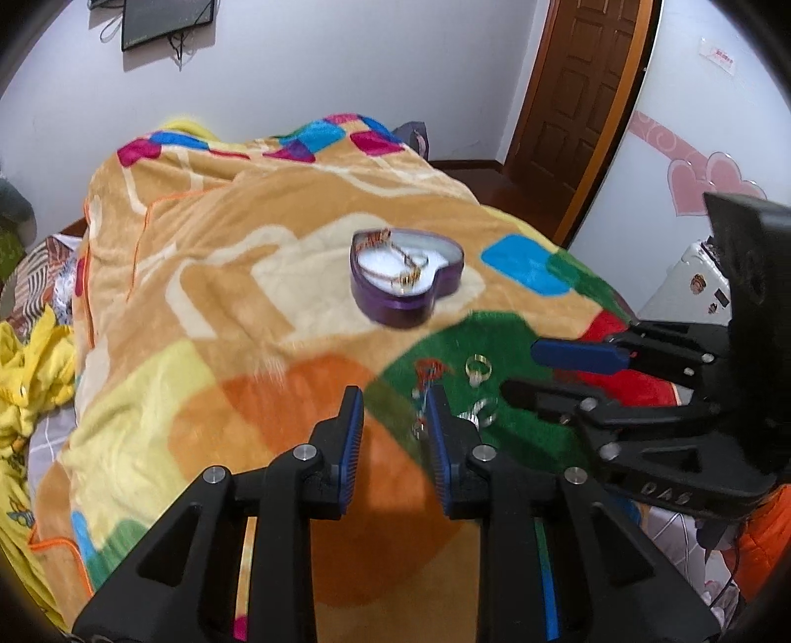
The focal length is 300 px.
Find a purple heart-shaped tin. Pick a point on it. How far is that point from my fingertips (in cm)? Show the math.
Where the fingertips would meet: at (395, 398), depth ≈ 13.1 cm
Purple heart-shaped tin: at (407, 277), depth ≈ 24.3 cm
Forward = object depth − fingertip depth = 24.3 − 13.1 = 11.2 cm
Right of the fingertips ≈ 0.9 cm
Down from the fingertips ≈ -6.8 cm
Total distance = √(forward² + right² + down²) = √(11.2² + 0.9² + (-6.8)²) = 13.1 cm
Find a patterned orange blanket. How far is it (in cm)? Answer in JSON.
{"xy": [238, 277], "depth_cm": 24.0}
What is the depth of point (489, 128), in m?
1.77
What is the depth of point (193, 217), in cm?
33.4
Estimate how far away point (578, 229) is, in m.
1.11
